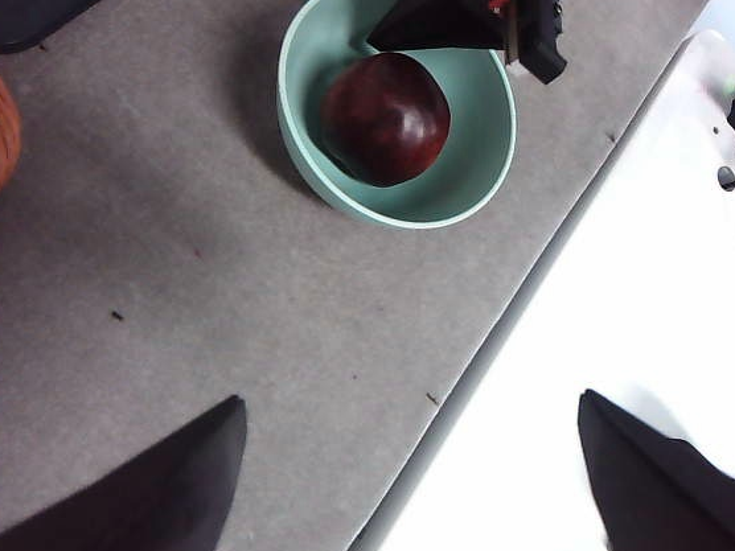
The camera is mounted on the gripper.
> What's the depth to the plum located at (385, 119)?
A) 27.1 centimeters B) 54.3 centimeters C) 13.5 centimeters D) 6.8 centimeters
A
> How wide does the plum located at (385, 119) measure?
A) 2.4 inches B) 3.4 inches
A
